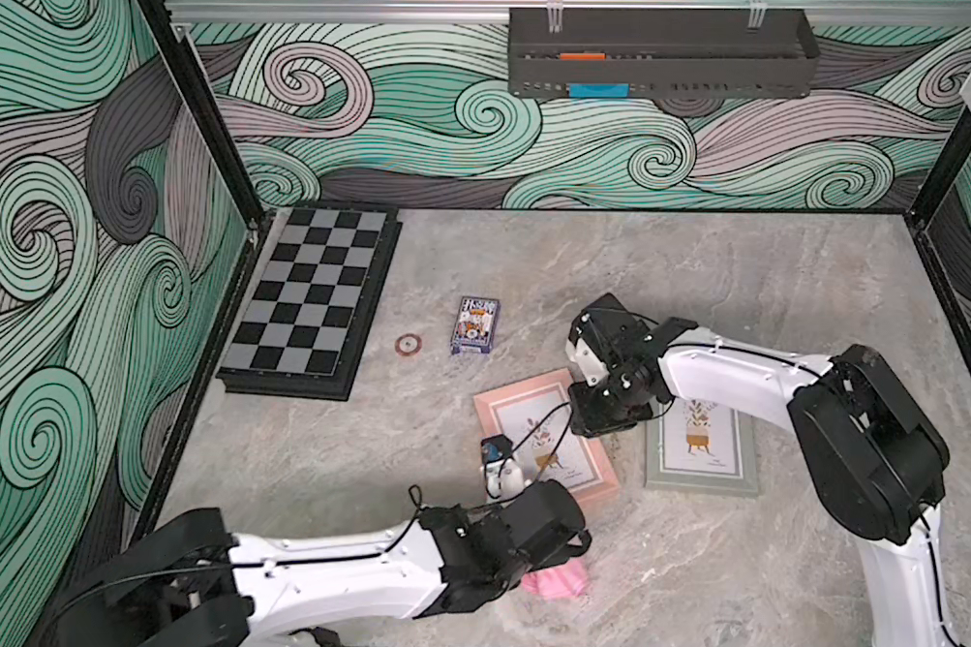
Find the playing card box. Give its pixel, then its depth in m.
(473, 333), 1.051 m
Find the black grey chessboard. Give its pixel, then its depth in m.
(300, 325), 1.038 m
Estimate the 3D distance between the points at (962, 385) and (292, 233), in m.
1.06
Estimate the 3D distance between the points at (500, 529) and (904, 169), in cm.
95.6
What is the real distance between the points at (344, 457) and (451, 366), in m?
0.20
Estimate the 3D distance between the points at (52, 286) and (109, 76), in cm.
28.1
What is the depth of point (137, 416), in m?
0.95
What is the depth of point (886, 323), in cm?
109.3
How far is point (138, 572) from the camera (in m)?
0.45
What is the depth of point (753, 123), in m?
1.15
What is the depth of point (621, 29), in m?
0.97
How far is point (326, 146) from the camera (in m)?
1.16
